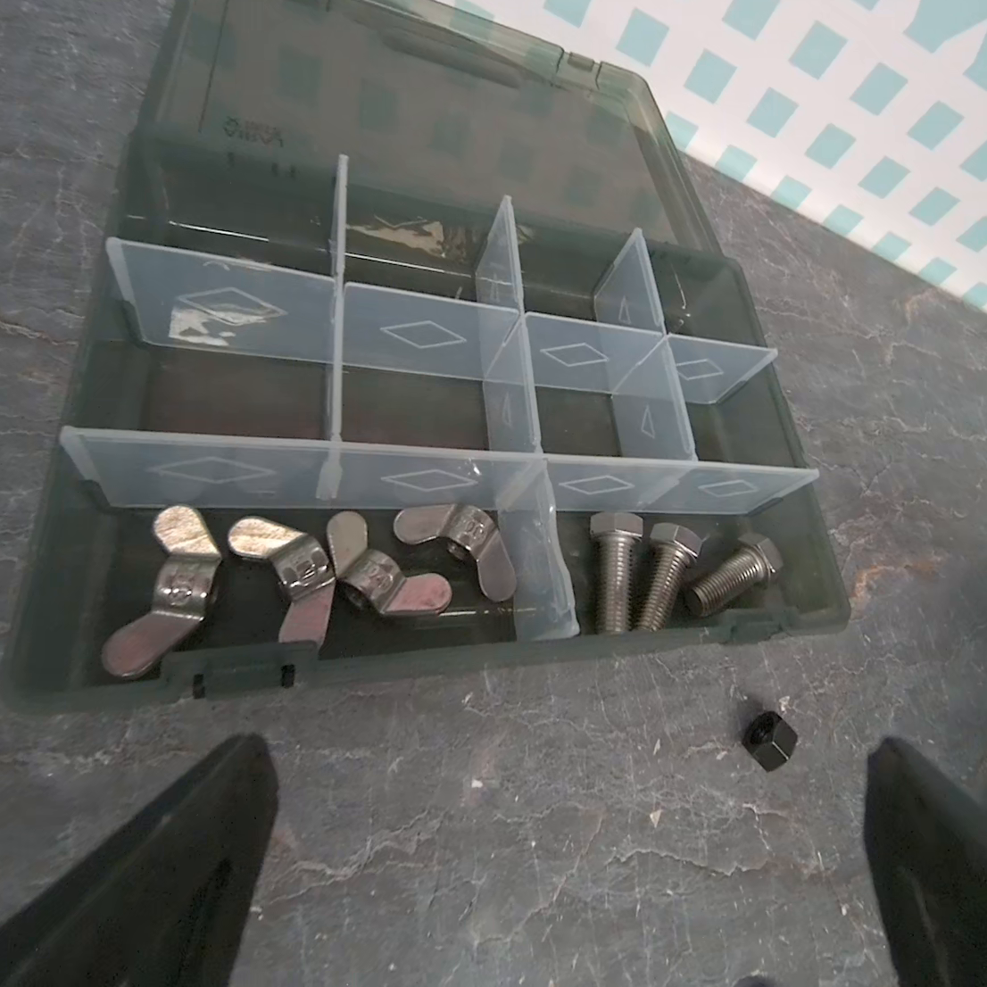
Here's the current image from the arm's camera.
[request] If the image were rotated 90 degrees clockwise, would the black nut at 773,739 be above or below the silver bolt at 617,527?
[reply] below
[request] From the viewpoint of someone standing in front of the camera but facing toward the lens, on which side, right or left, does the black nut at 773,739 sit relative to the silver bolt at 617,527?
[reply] left
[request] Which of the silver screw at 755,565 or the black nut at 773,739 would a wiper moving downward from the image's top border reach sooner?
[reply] the silver screw
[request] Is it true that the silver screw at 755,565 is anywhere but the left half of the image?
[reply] yes
